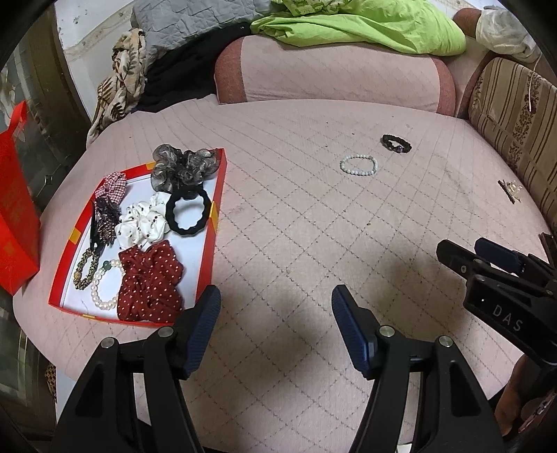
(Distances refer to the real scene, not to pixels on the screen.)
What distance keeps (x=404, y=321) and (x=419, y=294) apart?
0.035 meters

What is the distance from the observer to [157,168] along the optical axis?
25.5 cm

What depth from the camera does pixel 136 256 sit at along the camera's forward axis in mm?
190

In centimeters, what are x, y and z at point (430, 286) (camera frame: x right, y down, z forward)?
(16.4, 5.7, 18.1)

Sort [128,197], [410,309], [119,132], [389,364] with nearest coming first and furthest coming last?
[389,364] → [410,309] → [128,197] → [119,132]

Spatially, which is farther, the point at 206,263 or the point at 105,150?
the point at 105,150

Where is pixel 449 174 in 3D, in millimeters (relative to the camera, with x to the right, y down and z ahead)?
(310, -105, 283)

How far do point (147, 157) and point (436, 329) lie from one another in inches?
22.01

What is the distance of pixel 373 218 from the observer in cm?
24.4

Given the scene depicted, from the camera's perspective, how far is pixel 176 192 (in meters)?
0.225

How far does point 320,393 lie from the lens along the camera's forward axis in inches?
5.44

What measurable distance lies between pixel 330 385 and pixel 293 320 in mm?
69

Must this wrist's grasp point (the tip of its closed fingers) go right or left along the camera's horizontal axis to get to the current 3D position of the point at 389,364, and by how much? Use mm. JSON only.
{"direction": "right", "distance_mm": 38}

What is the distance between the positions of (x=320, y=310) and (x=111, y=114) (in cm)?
92.0

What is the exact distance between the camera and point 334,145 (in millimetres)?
342

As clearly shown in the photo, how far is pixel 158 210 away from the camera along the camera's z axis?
22.3 centimetres

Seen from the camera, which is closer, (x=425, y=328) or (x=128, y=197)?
(x=425, y=328)

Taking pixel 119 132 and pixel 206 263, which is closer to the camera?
pixel 206 263

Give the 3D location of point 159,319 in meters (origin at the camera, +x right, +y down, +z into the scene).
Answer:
(-0.102, 0.075, 0.155)

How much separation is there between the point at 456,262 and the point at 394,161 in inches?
9.90

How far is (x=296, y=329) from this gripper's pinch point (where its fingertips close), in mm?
67

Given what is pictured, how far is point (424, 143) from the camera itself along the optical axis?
341 millimetres

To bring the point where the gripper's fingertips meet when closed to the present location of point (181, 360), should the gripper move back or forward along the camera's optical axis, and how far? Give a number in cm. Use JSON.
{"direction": "back", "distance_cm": 6.9}

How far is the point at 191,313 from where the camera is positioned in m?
0.088

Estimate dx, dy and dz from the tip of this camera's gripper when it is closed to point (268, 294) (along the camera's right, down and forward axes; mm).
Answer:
(-8, 23, 64)

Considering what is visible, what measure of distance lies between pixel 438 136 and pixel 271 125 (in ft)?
1.283

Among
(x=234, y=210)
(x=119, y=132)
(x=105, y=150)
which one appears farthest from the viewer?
(x=119, y=132)
